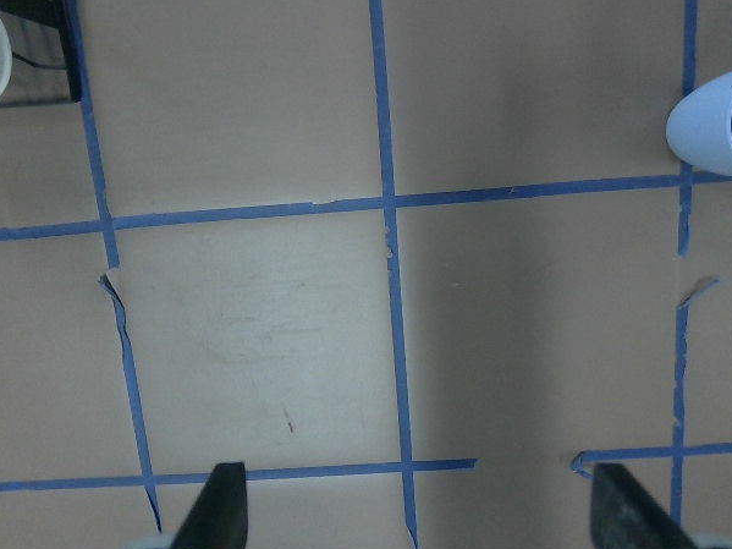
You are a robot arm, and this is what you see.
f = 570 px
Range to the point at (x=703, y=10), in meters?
Approximately 0.425 meters.

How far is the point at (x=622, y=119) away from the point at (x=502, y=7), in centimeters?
Close to 12.9 centimeters.

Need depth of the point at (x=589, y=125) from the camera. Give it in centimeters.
Approximately 44.8 centimeters.

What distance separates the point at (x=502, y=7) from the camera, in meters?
It's about 0.433 meters away.

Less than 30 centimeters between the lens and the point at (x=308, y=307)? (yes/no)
no

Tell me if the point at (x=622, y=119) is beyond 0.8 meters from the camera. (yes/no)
no

